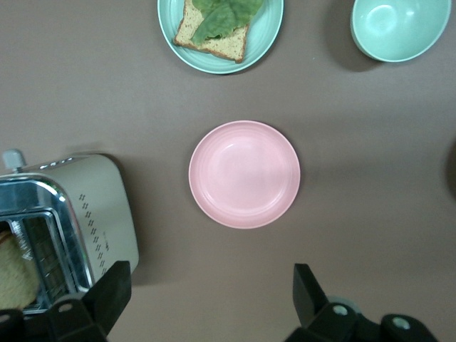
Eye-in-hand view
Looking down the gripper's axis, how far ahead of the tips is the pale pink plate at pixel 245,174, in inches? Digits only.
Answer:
14.0
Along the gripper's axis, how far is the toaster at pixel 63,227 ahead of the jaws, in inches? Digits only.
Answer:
7.8
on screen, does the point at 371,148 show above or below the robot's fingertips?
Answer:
Above
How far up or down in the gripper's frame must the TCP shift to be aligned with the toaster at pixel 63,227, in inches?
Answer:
down 1.0
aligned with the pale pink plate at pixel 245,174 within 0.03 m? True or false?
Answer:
False
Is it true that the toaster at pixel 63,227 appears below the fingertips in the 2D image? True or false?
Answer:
False
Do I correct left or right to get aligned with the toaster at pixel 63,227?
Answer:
left
